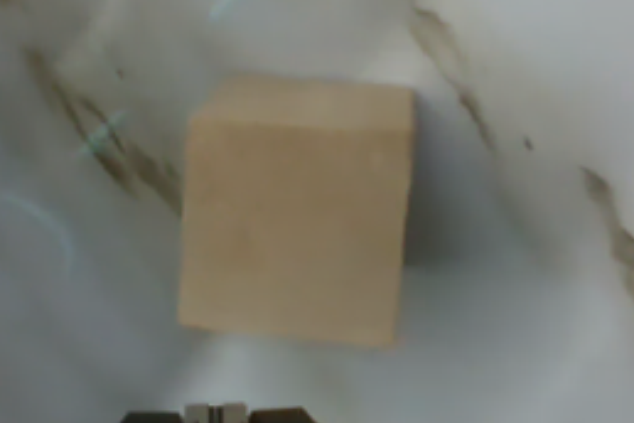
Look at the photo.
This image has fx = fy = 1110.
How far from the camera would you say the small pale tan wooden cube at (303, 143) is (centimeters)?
28.4 cm
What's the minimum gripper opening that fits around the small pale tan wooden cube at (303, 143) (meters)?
0.057 m
